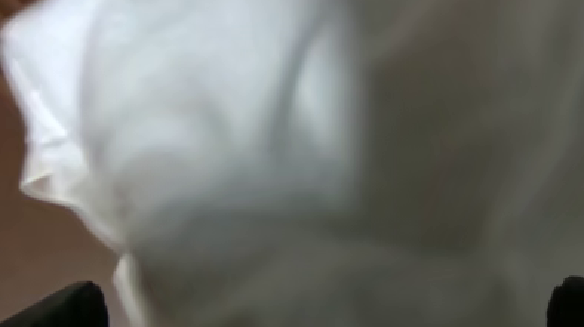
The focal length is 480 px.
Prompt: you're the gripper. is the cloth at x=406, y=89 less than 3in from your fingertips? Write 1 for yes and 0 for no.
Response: 0

